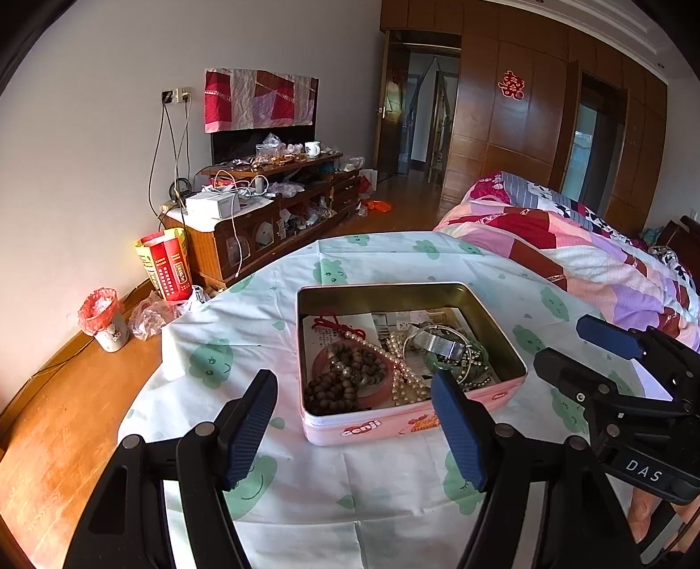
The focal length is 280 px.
Q: please estimate depth for the open pink tin at pixel (394, 426)
A: Its depth is about 0.18 metres.
Q: Tell me which of the cluttered wooden TV cabinet at pixel (270, 218) and the red-yellow box at pixel (165, 267) is more distant from the lens.
A: Farther: the cluttered wooden TV cabinet
Q: How far into the scene is point (533, 137), counting from the camera?
A: Somewhere near 2.12 metres.
